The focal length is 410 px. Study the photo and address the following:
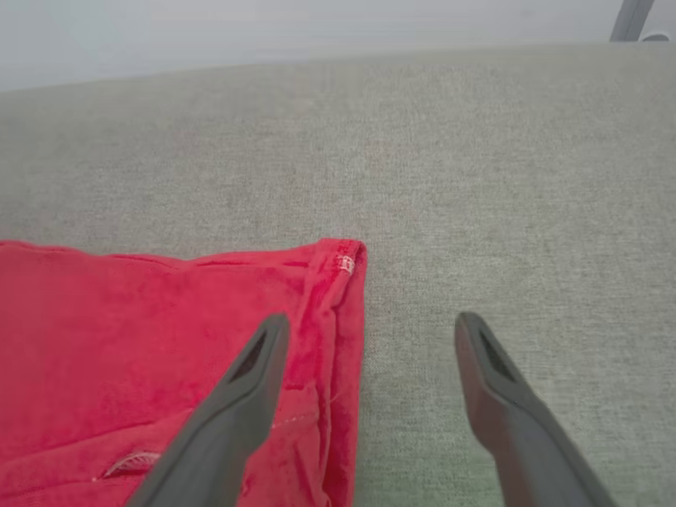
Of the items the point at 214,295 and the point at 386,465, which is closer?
the point at 386,465

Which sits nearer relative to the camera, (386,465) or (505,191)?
(386,465)

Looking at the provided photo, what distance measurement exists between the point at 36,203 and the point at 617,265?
1.017ft

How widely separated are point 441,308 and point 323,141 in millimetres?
129

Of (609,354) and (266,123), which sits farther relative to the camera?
(266,123)

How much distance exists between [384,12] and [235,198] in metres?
0.348

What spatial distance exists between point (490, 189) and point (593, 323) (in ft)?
0.272

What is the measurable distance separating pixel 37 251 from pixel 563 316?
0.249m

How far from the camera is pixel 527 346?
0.528 feet

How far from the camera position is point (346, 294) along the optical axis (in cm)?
17.2

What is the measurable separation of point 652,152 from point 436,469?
0.209 meters

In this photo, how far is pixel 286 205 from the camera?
0.219 meters

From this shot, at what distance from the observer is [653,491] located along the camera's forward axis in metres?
0.129

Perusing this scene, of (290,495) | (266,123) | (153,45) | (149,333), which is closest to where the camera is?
(290,495)

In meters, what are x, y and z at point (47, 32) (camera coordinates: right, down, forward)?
(-0.343, -0.261, 0.493)

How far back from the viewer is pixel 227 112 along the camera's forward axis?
0.283 metres

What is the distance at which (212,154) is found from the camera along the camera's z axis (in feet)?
0.829

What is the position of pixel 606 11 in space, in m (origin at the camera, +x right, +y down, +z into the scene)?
(0.301, -0.272, 0.438)

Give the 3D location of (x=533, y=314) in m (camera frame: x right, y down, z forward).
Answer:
(0.082, 0.026, 0.168)

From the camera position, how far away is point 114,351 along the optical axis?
17.7 centimetres

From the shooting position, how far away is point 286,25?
473 mm

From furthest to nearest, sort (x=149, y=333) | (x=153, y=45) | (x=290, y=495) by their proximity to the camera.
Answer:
1. (x=153, y=45)
2. (x=149, y=333)
3. (x=290, y=495)

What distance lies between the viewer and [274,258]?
19.3 cm
